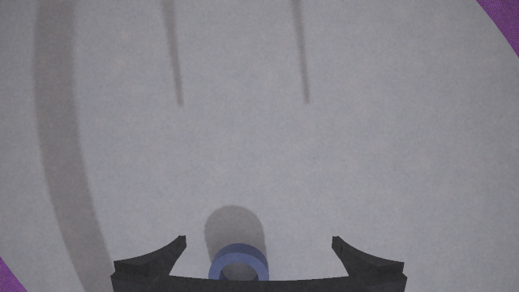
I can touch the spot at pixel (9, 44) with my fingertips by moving 32 cm to the left, 19 cm up and 5 cm forward.
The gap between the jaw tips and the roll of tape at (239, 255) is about 4 cm.
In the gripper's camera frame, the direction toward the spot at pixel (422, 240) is down.
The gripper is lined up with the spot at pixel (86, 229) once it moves 17 cm to the left and 2 cm down.
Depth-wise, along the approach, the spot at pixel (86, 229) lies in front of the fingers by 5 cm.
